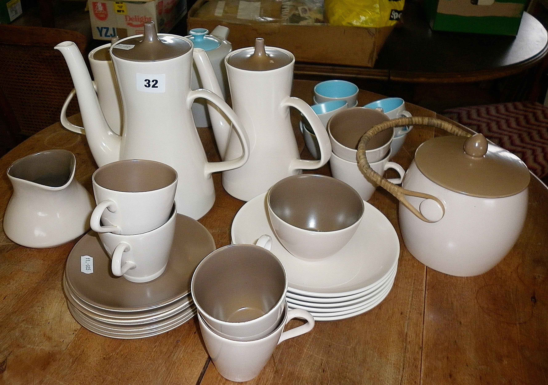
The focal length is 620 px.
A ruler laid along the second coffee pot with brown lid located at column 266, row 121 would read about 7.0 inches.
The longest measurement of the brown topped plate located at column 133, row 291 is around 6.2 inches.
The distance from the second coffee pot with brown lid located at column 266, row 121 to the white teapot with long spout located at column 155, row 112 is 5.3 inches.
Taking depth into account, the brown topped plate located at column 133, row 291 and the brown pot lid located at column 472, row 166 are 14.9 inches apart.
The white saucer located at column 335, row 268 is at a depth of 26.8 inches.
